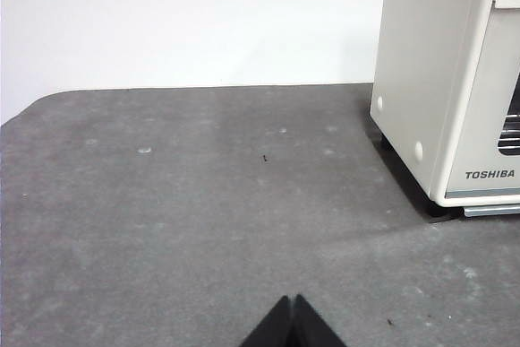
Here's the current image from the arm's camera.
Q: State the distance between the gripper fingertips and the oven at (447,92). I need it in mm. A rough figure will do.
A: 243 millimetres.
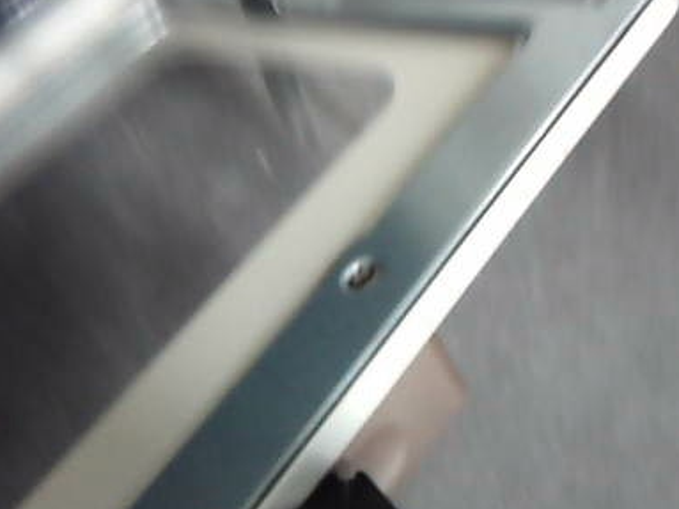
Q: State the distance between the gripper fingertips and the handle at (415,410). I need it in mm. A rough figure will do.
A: 16 millimetres.
